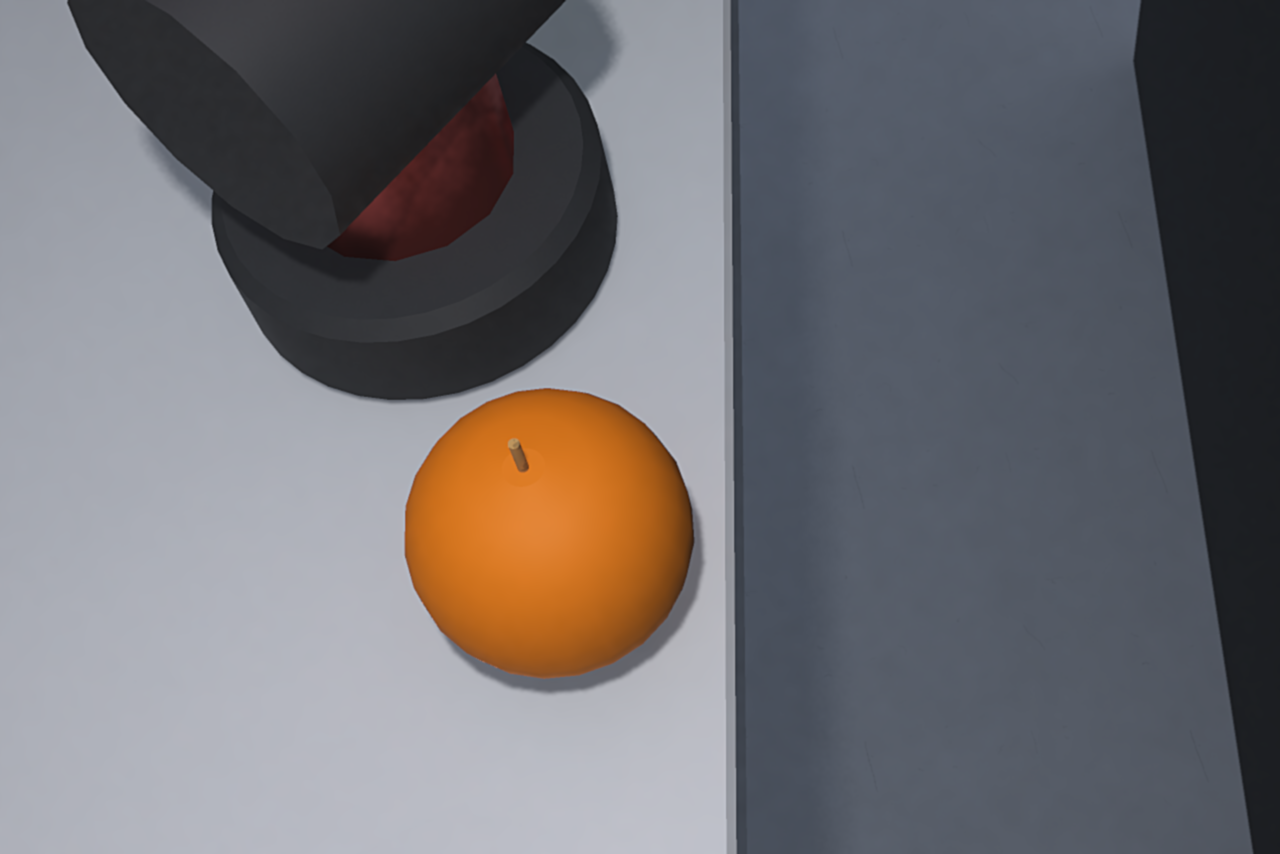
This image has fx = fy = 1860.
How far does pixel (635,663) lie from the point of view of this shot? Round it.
about 0.43 m
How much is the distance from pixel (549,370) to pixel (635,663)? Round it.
about 0.09 m
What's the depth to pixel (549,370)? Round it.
about 0.48 m
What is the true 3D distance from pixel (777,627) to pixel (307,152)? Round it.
about 1.06 m
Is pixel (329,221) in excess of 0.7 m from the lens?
no
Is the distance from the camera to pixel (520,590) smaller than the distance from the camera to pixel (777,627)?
yes
